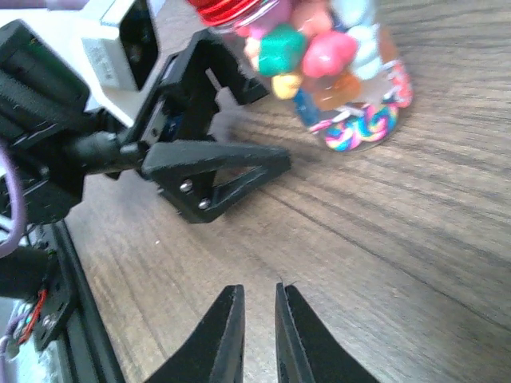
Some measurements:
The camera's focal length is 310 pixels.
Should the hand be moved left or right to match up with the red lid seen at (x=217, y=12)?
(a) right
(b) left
(b)
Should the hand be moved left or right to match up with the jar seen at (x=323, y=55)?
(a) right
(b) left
(a)
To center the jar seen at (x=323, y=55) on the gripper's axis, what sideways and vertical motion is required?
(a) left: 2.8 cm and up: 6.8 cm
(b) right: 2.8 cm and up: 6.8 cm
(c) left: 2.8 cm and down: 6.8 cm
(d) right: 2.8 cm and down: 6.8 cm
(b)
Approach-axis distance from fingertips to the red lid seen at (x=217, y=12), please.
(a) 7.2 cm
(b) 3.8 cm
(a)
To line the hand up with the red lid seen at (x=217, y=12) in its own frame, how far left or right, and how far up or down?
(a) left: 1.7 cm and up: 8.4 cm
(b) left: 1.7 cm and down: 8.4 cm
(a)
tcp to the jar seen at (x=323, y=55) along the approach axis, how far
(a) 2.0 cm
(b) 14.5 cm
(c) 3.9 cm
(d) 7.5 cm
(d)
